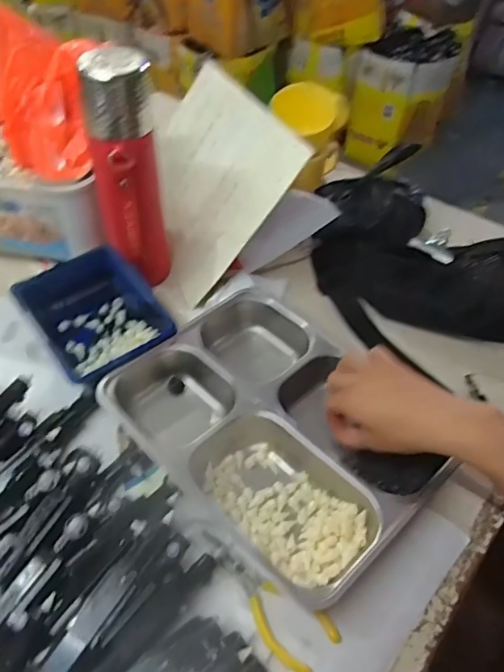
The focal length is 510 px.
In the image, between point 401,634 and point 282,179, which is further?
point 282,179

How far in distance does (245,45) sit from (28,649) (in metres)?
1.784

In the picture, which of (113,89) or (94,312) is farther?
(94,312)

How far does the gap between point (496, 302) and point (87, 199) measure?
0.451 m

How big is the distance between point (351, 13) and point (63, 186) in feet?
5.074

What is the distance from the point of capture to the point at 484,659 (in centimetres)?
100.6

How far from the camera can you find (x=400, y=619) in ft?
1.233

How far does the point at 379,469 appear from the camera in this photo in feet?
1.467

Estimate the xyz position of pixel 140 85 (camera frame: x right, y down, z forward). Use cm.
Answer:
(-10.2, -22.3, 47.7)

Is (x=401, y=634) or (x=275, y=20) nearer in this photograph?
(x=401, y=634)

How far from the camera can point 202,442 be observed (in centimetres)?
43.5

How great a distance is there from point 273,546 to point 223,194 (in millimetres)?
391

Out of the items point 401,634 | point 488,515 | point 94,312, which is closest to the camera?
point 401,634

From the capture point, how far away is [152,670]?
328 millimetres

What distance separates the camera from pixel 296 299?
1.961ft

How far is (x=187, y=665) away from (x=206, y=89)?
2.099 ft

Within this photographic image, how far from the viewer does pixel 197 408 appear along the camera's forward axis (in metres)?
0.498

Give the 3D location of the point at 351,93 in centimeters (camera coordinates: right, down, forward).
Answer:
(32.9, -80.6, 181.5)

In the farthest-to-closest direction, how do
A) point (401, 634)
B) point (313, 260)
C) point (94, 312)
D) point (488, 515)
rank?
point (313, 260), point (94, 312), point (488, 515), point (401, 634)

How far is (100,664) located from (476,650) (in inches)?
38.59

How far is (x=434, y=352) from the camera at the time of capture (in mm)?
551

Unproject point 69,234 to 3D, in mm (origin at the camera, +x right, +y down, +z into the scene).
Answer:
(-205, -112, 575)

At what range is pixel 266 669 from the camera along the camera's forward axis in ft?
1.141
